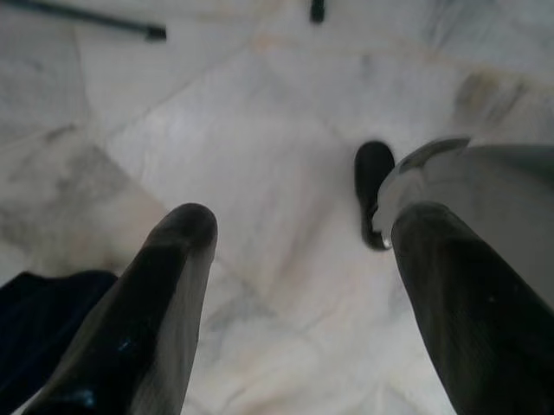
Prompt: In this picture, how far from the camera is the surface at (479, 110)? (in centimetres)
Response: About 56.3 centimetres.

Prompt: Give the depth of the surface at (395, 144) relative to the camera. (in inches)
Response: About 22.7 inches.

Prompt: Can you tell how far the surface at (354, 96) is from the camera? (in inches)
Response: About 22.5 inches.

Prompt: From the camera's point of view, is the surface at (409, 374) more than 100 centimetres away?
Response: No.

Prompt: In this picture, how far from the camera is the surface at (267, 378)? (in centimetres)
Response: About 66.6 centimetres.

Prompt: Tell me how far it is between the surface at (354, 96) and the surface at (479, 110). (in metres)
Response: About 0.202 metres.

